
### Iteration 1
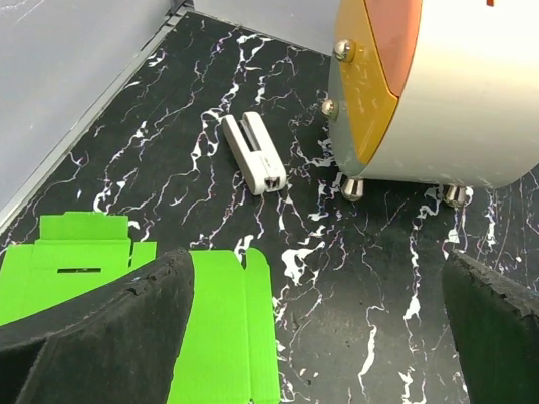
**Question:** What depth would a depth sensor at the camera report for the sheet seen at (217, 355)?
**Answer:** 37.1 cm

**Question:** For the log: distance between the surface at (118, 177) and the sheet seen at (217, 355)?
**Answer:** 21.3 cm

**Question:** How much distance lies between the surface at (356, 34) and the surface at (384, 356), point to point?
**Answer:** 30.3 cm

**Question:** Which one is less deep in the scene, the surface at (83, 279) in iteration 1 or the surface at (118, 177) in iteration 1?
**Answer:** the surface at (83, 279) in iteration 1

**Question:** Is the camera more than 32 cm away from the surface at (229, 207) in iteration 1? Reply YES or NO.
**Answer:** YES


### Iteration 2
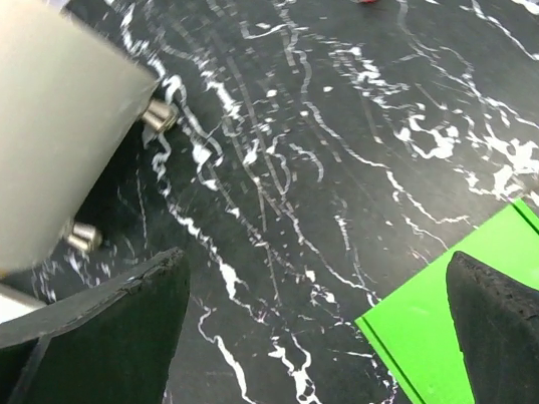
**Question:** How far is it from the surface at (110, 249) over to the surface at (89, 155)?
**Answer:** 11.4 cm

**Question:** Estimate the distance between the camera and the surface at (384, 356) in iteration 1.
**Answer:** 38.3 cm

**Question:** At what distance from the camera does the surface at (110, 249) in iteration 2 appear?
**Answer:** 40.6 cm

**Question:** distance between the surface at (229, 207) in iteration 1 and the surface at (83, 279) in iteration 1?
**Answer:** 15.0 cm

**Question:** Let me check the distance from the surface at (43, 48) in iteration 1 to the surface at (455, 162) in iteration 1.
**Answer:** 41.0 cm

